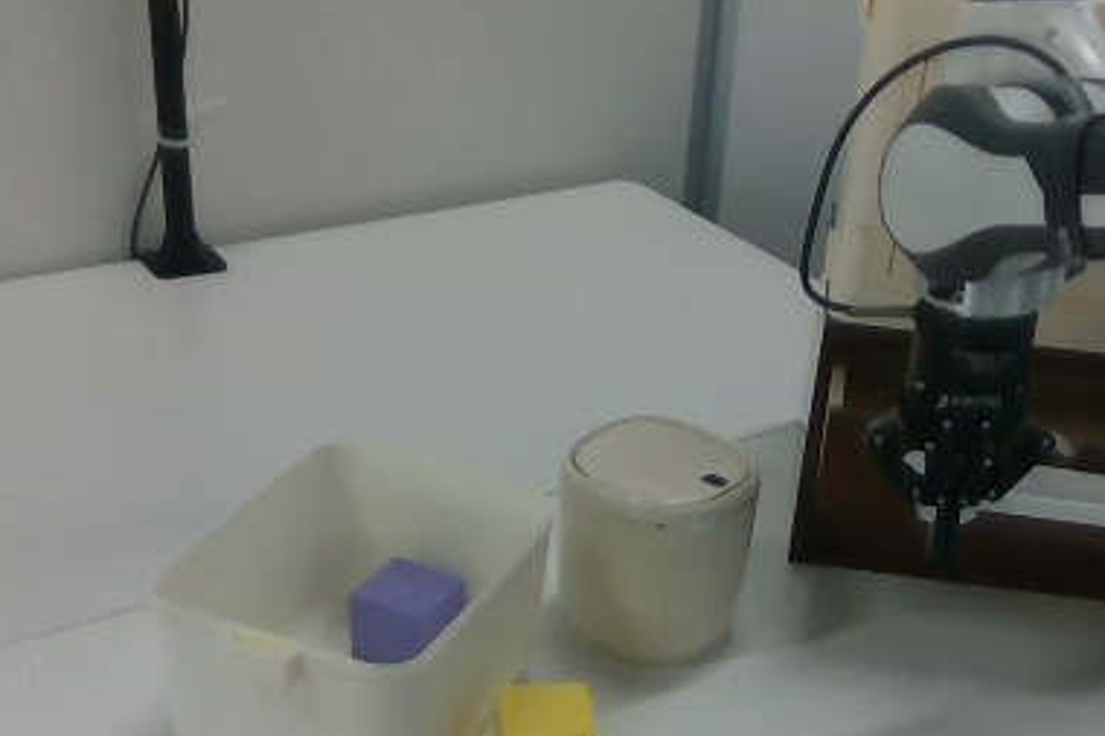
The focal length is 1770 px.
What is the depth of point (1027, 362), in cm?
109.5
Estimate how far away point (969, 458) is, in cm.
114.1
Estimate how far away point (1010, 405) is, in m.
1.123
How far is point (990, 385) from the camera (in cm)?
108.6
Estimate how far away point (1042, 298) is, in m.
1.063
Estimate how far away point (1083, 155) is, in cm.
82.9
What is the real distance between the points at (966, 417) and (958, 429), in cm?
0.9
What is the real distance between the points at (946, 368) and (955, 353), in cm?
1.1
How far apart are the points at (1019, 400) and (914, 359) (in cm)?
7.3
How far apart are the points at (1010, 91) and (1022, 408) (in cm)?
25.1
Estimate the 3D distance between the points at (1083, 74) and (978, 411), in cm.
23.4
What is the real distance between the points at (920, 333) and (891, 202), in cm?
17.6
